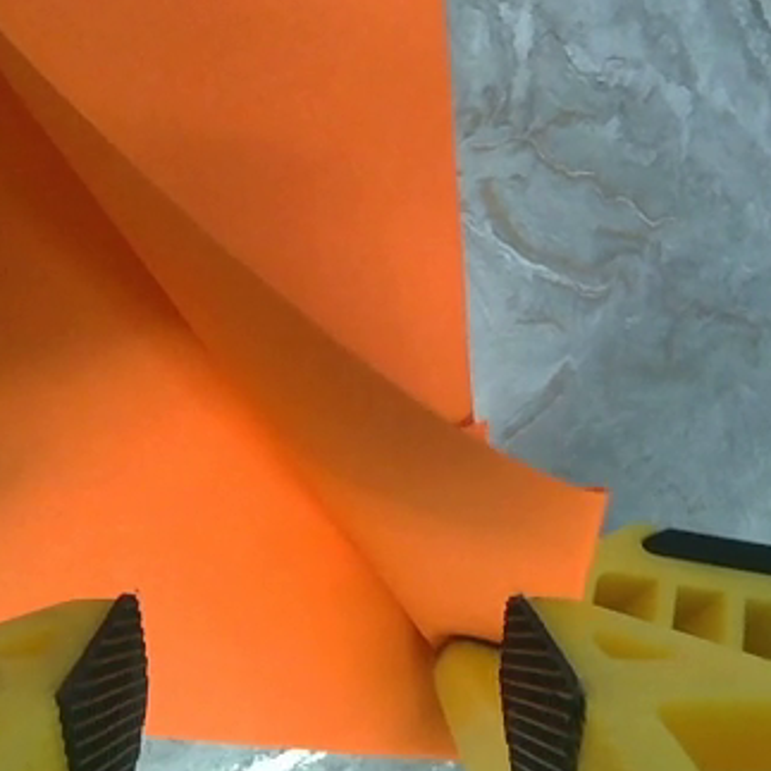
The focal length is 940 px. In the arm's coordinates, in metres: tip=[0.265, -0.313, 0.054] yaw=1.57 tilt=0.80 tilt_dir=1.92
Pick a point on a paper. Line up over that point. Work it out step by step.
Paper: pixel (84, 94)
Where the gripper would land: (111, 526)
Error right in the picture: about -0.002 m
Error up in the picture: about 0.055 m
Picture right, in the arm's axes = (cos(yaw), sin(yaw)) = (cos(1.57), sin(1.57)) = (0.001, 1.000)
Picture up, in the arm's axes = (-sin(yaw), cos(yaw)) = (-1.000, 0.001)
Move = error right * picture right + error up * picture up = -0.002 * (0.001, 1.000) + 0.055 * (-1.000, 0.001) = (-0.055, -0.002) m
New position = tip + move = (0.265, -0.313) + (-0.055, -0.002) = (0.210, -0.315) m
Distance to move = sqrt((-0.055)^2 + (-0.002)^2) = 0.055 m
Already lined up (within 0.02 m)? 0.055 >= 0.02, so no
